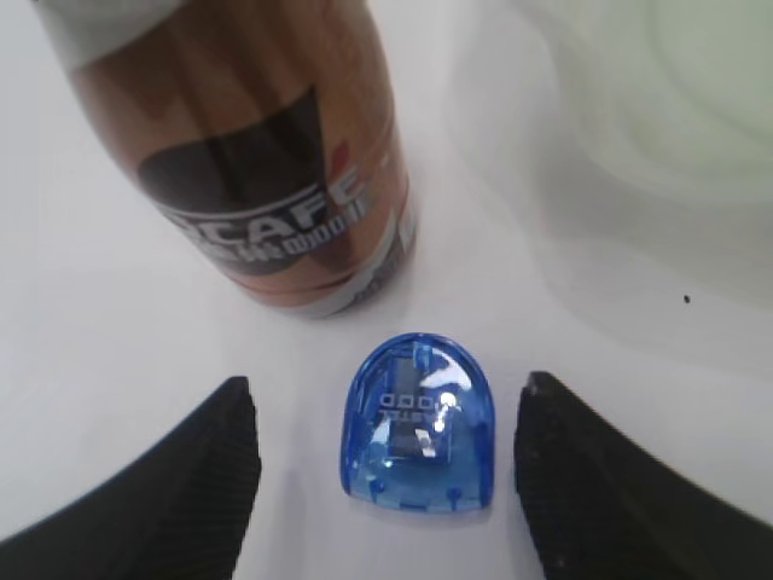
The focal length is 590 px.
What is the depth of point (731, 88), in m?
0.183
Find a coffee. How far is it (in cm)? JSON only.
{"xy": [266, 157], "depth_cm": 9.9}
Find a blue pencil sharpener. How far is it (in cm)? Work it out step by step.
Pixel: (418, 423)
Edges: (414, 511), (425, 334)
Apparent span = sqrt((425 - 414)**2 + (511 - 334)**2) = 177 px
Physical span ~ 4.1 cm
Distance = focal length * physical span / apparent span = 590 * 4.1 / 177 = 13.7 cm
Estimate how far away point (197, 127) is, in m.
0.092
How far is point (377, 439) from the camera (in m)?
0.141
